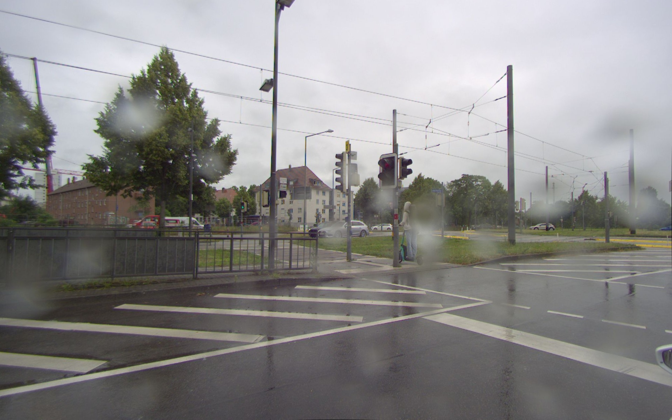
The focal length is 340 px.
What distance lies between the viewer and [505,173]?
1676 centimetres

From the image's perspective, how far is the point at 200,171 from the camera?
29.7 meters

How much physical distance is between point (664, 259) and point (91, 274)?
16004mm

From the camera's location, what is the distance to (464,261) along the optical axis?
34.5 ft

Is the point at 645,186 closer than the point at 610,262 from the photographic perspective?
No

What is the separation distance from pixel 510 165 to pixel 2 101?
3003 cm

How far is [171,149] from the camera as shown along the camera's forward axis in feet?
81.7

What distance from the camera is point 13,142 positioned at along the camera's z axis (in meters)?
22.8

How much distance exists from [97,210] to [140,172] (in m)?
62.3

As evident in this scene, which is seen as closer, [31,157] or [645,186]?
[31,157]

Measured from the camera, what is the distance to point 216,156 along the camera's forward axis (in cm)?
2884

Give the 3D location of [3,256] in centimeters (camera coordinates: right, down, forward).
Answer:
(-537, 68, 552)

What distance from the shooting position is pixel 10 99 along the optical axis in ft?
71.8

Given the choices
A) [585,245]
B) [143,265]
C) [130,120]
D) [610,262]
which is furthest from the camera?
[130,120]

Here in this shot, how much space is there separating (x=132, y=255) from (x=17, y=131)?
24.6 m

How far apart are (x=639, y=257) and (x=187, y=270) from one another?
1441 cm

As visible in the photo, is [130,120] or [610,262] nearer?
[610,262]

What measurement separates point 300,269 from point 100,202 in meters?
83.2

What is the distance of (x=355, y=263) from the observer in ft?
33.8

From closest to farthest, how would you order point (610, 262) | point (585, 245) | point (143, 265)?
point (143, 265) < point (610, 262) < point (585, 245)

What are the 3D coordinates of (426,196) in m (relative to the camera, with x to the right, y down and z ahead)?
(19.19, -3.32, 75.11)

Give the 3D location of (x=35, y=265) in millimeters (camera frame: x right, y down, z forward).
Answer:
(-5102, 858, 5793)

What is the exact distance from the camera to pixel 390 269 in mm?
9281
